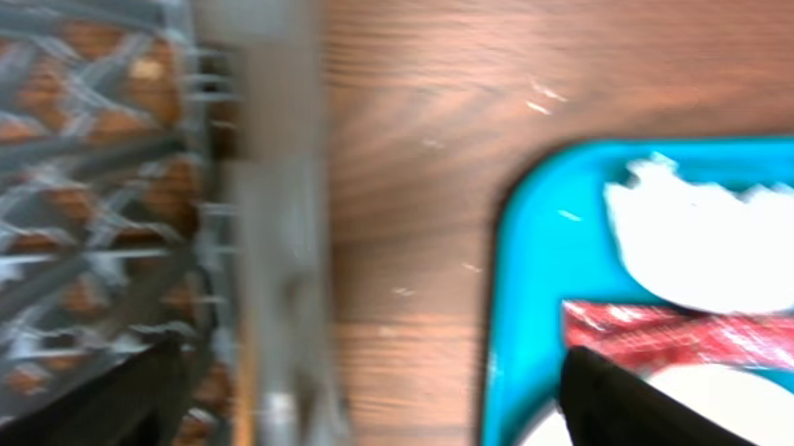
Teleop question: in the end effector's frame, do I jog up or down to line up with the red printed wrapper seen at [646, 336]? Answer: down
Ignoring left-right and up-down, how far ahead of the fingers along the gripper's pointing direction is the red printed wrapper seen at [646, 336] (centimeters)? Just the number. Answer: 10.0
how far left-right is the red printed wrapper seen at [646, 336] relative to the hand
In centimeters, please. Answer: right 13.9
